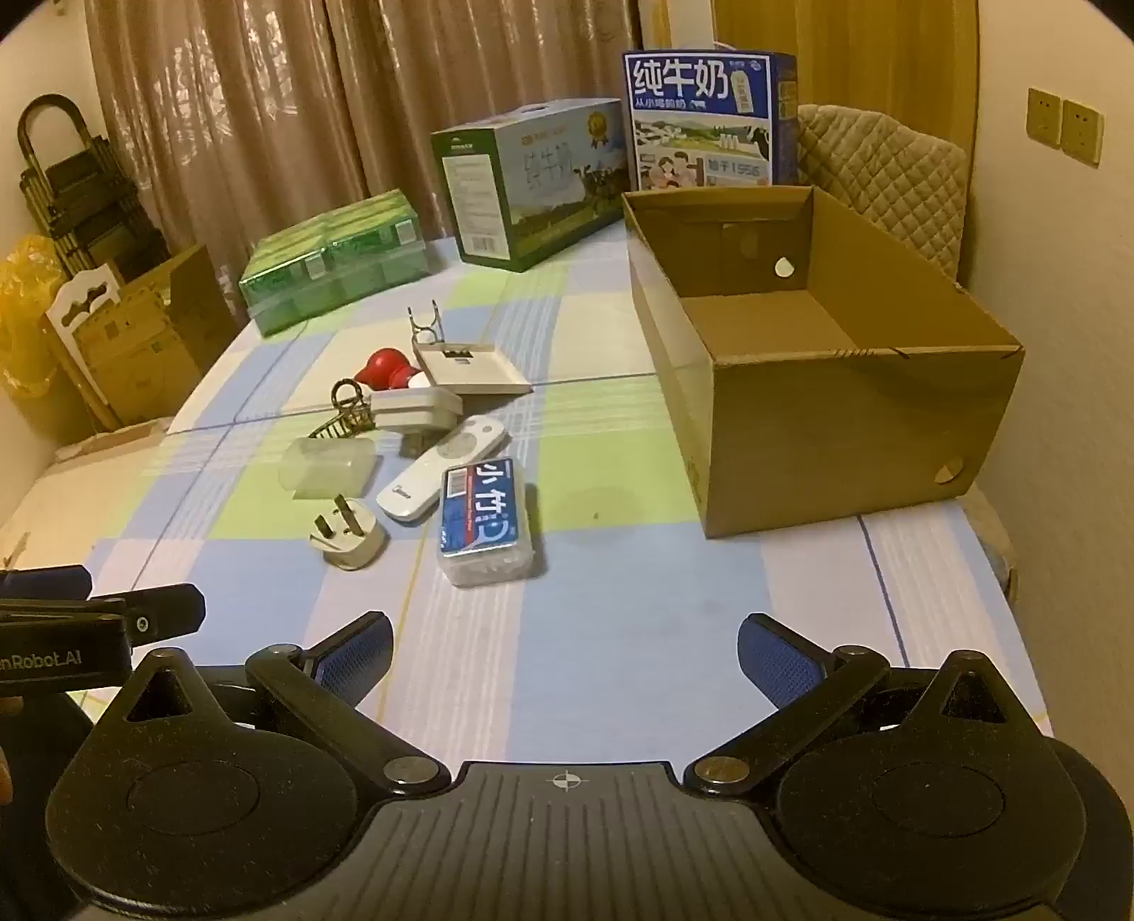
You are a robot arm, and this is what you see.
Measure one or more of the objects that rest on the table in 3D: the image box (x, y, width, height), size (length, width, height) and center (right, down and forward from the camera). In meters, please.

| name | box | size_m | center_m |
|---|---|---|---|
| clear plastic container | [439, 457, 95, 131] | [0.079, 0.055, 0.030] | [-0.050, 0.041, 0.337] |
| white plug adapter | [308, 495, 80, 75] | [0.052, 0.045, 0.033] | [-0.155, 0.048, 0.347] |

